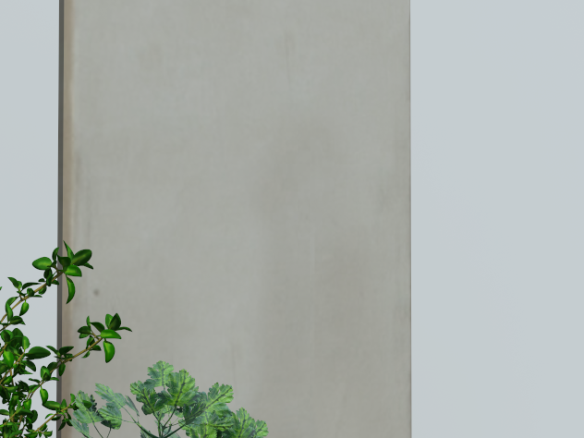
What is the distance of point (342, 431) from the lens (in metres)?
1.47

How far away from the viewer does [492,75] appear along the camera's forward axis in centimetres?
174

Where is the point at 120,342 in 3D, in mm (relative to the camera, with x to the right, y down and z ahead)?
(-262, 188, 1271)

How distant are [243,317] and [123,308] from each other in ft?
0.67

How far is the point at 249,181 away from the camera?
53.8 inches

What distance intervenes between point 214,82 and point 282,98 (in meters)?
0.13

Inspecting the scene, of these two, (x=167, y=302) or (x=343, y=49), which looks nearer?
(x=167, y=302)

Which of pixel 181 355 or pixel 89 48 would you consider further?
pixel 181 355

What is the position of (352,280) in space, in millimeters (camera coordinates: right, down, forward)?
(109, 110, 1471)

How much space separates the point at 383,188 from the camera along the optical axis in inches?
58.9

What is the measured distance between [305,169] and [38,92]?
46 centimetres

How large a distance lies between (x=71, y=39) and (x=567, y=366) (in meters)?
1.31

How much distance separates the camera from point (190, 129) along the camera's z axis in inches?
51.7

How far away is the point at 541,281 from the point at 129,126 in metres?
1.03

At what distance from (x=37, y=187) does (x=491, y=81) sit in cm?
97

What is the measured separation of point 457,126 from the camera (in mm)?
1694

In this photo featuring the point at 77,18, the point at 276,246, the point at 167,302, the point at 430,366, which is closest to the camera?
the point at 77,18

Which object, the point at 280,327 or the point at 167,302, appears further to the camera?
the point at 280,327

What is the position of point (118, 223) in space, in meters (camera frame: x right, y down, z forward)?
(-0.26, 0.01, 1.26)

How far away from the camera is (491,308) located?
5.75 feet

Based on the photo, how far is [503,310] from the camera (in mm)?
1769

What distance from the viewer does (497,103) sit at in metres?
1.75

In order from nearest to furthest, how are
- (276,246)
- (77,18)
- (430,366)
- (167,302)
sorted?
(77,18)
(167,302)
(276,246)
(430,366)
